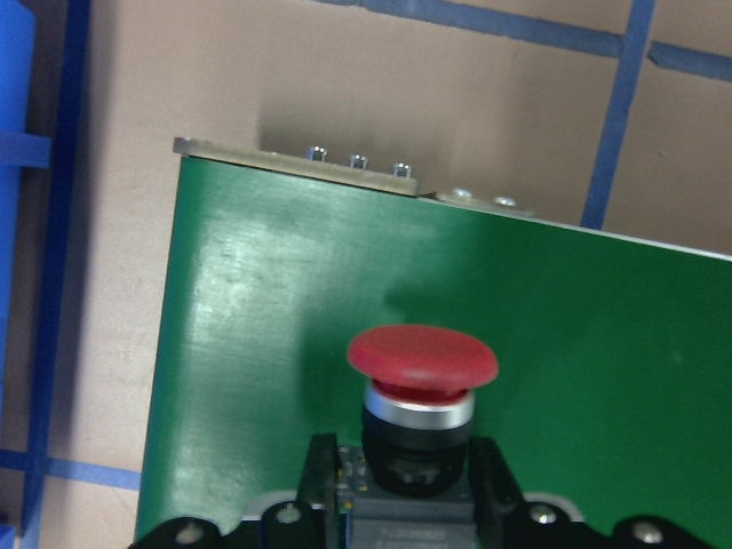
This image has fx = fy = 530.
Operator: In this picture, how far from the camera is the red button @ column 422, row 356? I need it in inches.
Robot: Roughly 5.8in from the viewpoint.
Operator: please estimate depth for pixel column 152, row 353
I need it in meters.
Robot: The camera is 0.252m from pixel column 152, row 353.
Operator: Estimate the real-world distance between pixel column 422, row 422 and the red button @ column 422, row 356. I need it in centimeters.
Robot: Best guess: 1.8cm.
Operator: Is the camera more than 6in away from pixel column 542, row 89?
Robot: Yes.
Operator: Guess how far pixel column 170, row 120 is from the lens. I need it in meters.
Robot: Maybe 0.234m.
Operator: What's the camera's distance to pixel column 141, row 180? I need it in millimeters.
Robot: Pixel column 141, row 180 sits about 239mm away.
